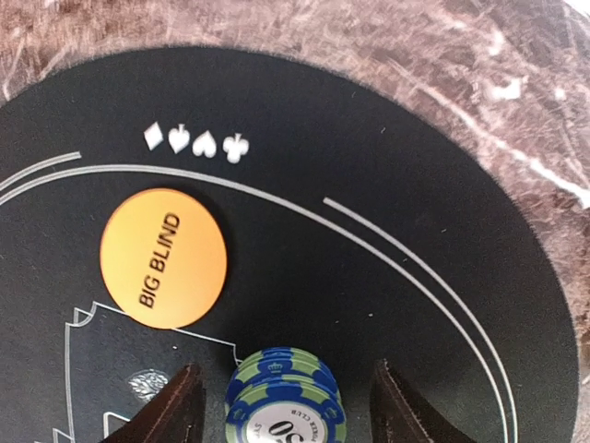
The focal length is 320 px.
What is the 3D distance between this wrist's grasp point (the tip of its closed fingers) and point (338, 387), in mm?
24

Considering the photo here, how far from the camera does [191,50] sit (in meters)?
0.110

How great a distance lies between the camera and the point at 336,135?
10.8 centimetres

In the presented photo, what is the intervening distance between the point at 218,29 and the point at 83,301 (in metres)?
0.124

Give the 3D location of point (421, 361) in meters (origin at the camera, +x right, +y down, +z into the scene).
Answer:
(0.051, 0.053, 0.105)

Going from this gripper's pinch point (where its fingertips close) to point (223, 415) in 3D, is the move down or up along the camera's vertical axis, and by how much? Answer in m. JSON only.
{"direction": "down", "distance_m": 0.023}

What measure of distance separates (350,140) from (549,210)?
0.321 ft

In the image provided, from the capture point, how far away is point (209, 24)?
11.2 centimetres

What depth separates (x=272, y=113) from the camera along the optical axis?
4.27 inches

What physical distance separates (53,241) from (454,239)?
161 millimetres

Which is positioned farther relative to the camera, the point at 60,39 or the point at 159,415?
the point at 60,39

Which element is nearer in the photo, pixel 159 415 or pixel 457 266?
pixel 159 415

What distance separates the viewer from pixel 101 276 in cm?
10.8

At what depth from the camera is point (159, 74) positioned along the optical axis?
0.361 ft

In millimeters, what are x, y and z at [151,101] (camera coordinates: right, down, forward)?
(-53, -47, 110)

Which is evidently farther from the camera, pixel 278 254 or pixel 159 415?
pixel 278 254

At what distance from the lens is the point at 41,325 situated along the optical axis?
0.107m

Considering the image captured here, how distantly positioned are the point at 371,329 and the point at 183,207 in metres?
0.079

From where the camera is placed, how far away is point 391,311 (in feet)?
0.346

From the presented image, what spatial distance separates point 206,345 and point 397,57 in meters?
0.133

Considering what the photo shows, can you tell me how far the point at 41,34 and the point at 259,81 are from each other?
5.23 inches

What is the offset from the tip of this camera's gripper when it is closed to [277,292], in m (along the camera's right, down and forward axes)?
(-0.004, -0.028, 0.013)

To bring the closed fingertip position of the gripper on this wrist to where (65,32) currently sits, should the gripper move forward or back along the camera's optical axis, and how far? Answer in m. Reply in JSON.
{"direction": "forward", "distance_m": 0.020}

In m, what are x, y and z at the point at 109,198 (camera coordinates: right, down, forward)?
(-0.068, -0.009, 0.109)

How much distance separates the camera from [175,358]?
0.106m
